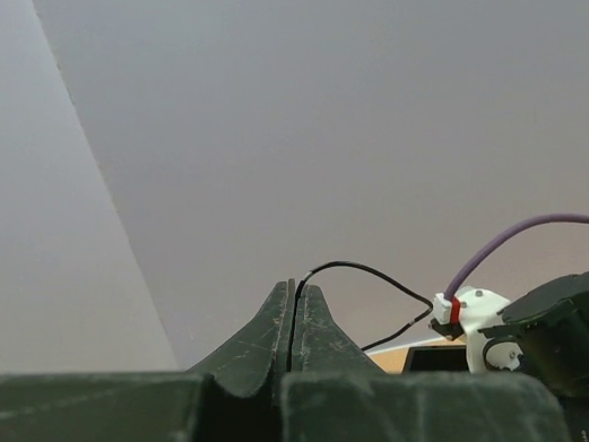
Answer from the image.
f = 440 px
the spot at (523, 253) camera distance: 67.7 centimetres
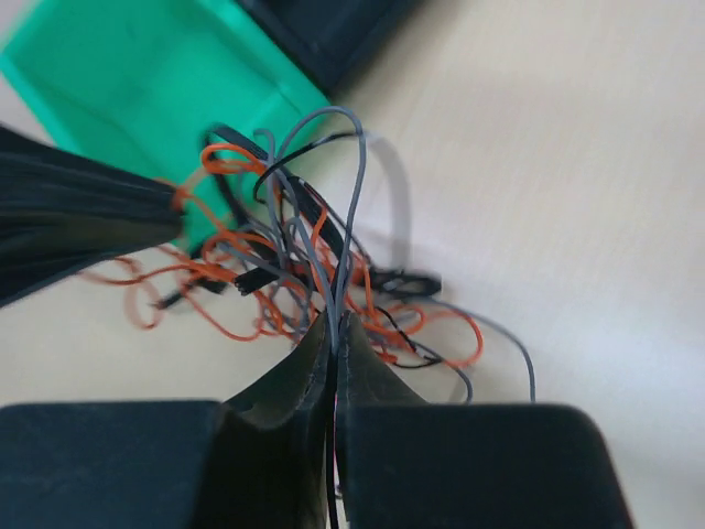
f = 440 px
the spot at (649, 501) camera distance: 18.0 centimetres
